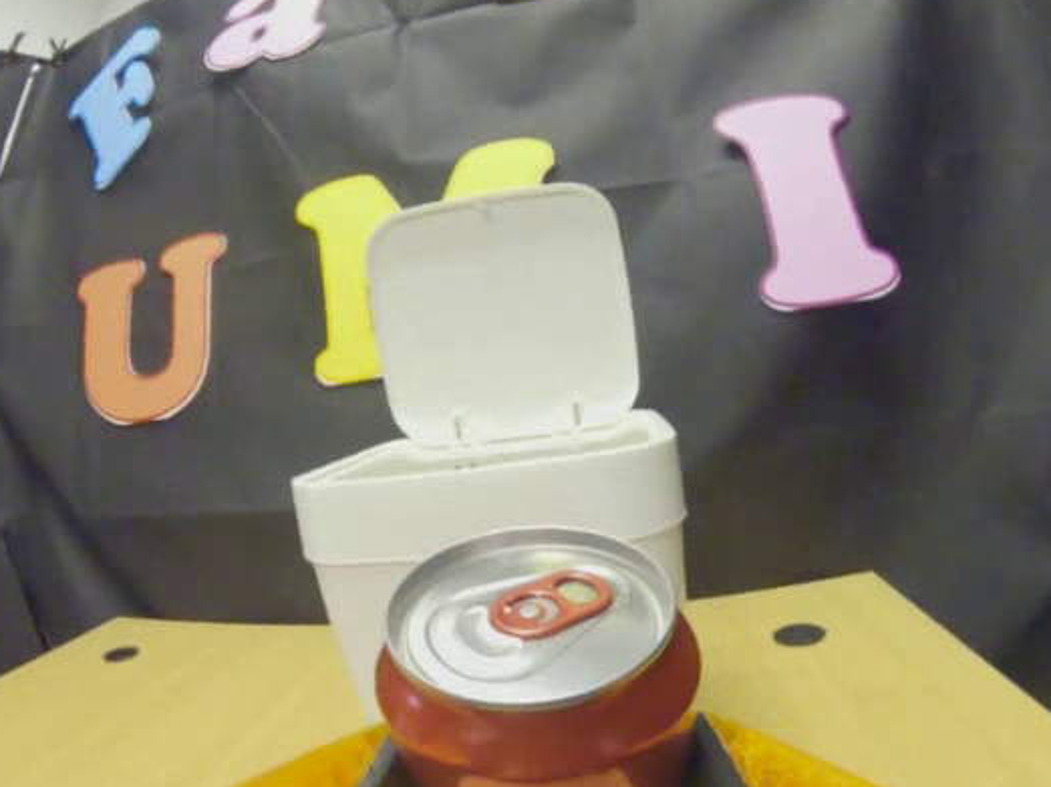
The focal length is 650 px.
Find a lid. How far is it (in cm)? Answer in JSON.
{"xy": [502, 294], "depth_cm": 44.3}
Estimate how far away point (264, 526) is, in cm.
79.5
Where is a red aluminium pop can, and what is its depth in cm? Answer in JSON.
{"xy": [538, 667], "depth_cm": 10.4}
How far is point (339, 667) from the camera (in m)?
0.636
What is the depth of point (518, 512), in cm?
28.2
